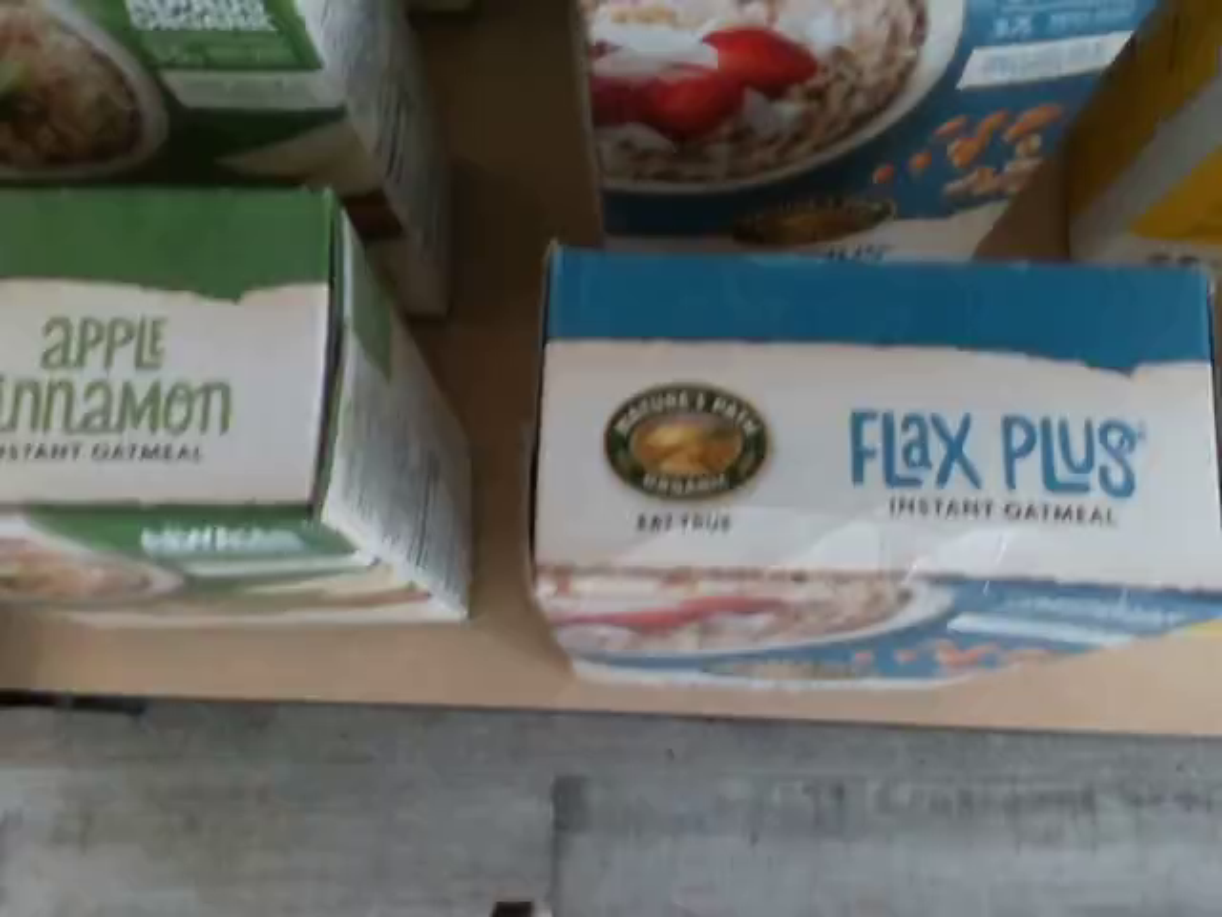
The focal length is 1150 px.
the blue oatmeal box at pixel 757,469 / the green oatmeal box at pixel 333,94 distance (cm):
14.4
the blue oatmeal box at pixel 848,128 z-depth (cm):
29.1
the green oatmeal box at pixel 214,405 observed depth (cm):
20.9
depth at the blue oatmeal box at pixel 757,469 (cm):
20.3
